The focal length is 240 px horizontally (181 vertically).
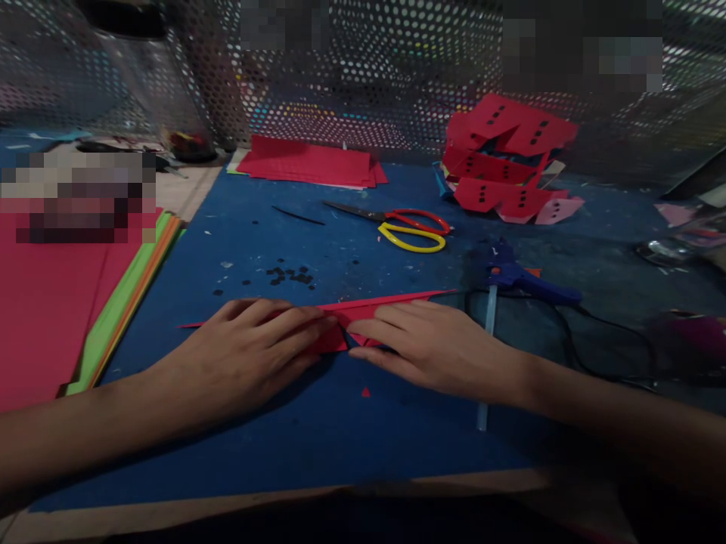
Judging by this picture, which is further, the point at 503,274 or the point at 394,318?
the point at 503,274

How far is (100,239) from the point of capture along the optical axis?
316mm

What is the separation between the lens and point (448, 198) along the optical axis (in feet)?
1.401

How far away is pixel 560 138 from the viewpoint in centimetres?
33.1

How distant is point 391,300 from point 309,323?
0.104 metres

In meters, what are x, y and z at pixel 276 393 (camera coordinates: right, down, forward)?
(-0.068, 0.128, 0.184)

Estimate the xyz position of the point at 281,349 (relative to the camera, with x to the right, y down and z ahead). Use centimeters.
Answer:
(-6.1, 7.8, 17.5)

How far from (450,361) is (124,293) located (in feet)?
1.014

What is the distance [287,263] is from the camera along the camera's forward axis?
0.282 m

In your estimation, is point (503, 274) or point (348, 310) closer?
point (348, 310)

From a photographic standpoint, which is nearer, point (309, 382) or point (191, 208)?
point (309, 382)

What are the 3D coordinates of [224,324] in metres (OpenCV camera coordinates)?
(-0.108, 0.055, 0.180)

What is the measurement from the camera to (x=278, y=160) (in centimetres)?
40.9

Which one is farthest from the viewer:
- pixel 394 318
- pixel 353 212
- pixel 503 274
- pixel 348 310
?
pixel 353 212

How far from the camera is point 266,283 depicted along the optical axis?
263mm

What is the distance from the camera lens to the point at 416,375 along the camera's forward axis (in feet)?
0.624

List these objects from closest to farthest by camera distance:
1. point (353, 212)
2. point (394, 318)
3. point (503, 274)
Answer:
point (394, 318) < point (503, 274) < point (353, 212)

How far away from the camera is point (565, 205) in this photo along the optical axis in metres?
0.402

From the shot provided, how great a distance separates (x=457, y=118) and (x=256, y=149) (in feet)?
1.089

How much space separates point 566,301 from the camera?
28.2 centimetres

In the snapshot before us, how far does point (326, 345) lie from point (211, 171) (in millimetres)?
405

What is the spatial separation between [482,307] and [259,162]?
0.452 m

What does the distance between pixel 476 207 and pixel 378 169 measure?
8.08 inches
